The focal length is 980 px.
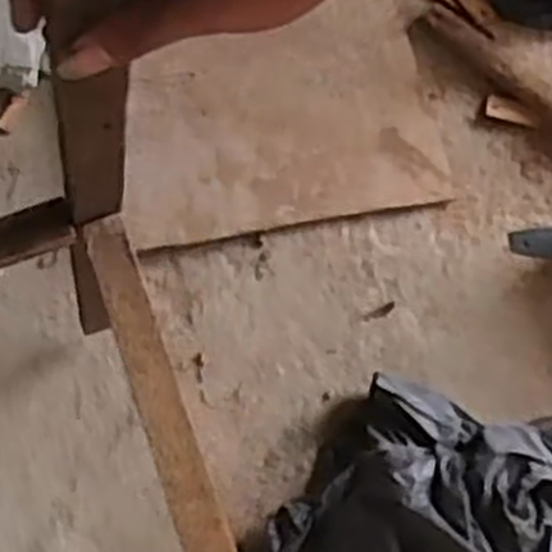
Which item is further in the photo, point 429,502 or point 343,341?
point 343,341

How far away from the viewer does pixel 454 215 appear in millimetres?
1113

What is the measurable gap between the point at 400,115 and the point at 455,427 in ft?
1.12

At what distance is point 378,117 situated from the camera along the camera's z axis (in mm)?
1096

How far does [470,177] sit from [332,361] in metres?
0.26

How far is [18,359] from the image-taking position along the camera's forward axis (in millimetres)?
1039

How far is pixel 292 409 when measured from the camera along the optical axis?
104.7cm

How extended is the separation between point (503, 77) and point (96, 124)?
75.7cm

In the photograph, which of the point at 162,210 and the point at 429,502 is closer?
the point at 429,502

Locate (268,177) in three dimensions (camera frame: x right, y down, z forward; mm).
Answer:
(-9, -108, 1071)

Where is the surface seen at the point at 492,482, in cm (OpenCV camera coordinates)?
(18.7, 17.9, 90.8)

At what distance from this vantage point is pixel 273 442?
103.7 centimetres

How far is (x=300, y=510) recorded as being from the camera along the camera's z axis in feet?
3.15

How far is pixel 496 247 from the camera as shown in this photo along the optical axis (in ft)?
3.62

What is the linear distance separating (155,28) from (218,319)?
71.6 cm

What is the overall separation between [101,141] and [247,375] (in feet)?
1.92

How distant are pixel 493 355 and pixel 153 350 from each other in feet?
1.82

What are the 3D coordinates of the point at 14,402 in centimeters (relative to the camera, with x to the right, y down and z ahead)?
(-27.3, 13.3, 101.7)

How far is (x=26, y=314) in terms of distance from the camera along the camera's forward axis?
1.05 meters

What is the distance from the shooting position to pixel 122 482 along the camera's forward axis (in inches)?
39.71
